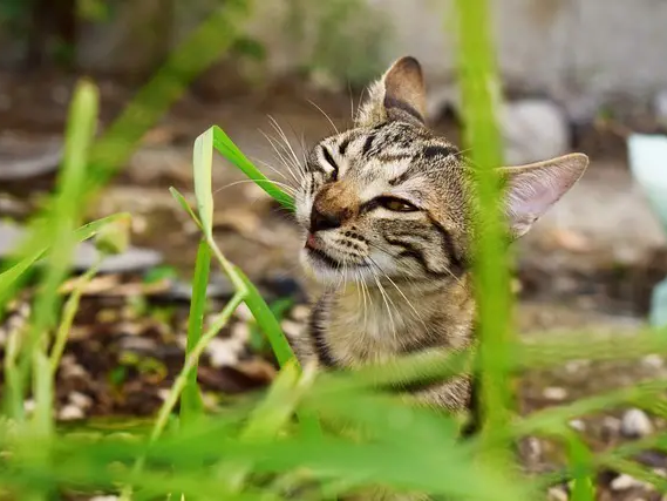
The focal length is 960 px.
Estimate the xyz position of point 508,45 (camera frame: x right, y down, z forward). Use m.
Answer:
(1.10, -1.30, 6.07)

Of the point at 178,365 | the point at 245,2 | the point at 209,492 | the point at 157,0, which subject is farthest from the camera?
the point at 157,0

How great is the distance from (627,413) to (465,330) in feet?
3.02

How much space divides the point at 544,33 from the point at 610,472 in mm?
4434

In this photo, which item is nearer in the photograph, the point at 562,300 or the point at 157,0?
the point at 562,300

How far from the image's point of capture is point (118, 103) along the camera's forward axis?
5.08 meters

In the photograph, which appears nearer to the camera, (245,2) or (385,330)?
(385,330)

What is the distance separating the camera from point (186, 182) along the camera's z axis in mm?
3948

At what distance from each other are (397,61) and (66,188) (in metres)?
1.31

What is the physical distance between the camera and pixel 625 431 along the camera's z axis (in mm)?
2232

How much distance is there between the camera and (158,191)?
12.3 ft

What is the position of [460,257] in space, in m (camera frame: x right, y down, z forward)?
(0.20, 0.01, 1.51)

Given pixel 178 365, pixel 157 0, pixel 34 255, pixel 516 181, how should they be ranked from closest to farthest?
pixel 34 255, pixel 516 181, pixel 178 365, pixel 157 0

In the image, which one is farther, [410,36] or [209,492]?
[410,36]

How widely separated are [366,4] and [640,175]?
3.66 meters

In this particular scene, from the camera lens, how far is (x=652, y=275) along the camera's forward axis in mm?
3345

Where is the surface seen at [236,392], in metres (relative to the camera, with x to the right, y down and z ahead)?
(-0.23, 0.33, 2.24)

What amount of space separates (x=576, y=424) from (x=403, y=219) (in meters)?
0.94

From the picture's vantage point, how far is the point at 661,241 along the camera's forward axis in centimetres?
377

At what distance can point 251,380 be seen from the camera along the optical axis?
228cm

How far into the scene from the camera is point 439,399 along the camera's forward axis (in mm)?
1464

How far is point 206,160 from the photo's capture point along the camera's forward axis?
719 millimetres

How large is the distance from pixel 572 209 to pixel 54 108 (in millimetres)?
2693
